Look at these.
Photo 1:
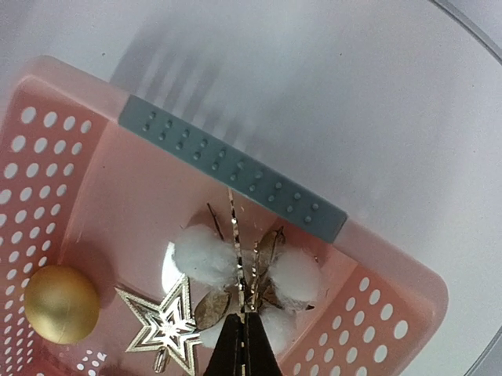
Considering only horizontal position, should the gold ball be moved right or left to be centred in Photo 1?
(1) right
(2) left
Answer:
1
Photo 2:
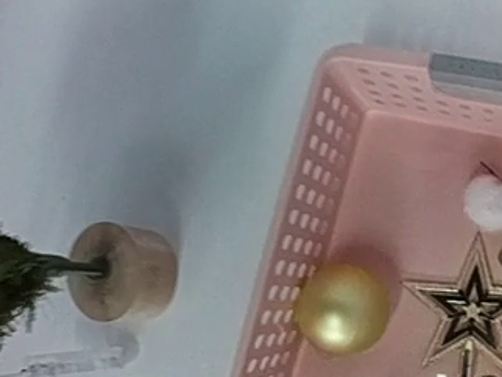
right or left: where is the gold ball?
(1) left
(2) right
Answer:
2
